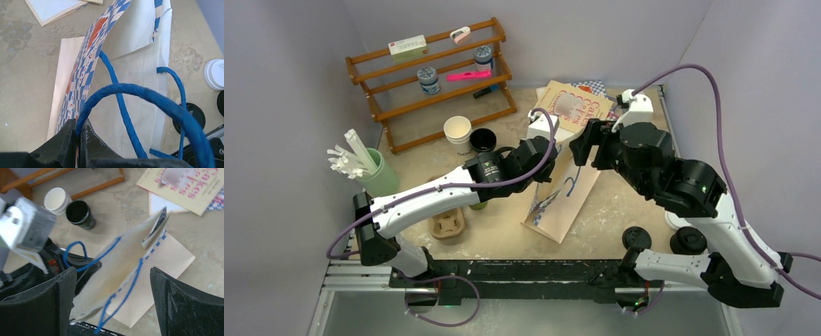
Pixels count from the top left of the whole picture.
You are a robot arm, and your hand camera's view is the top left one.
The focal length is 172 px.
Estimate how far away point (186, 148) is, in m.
0.44
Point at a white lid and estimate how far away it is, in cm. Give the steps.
Position in the image: (220, 73)
Opposite edges: (220, 59), (220, 90)
Apparent size = 90 - 59 = 31 px
Physical size ≈ 8.8 cm
Distance from the camera = focal length · physical size / apparent size = 172 · 8.8 / 31 = 48.8 cm
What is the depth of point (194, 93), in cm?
46.9
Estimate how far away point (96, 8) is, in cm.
45.4
